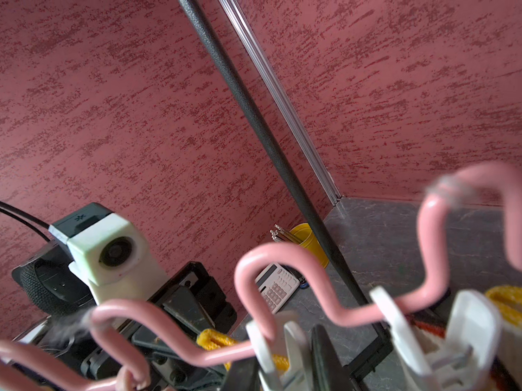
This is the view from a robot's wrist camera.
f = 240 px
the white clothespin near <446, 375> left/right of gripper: right
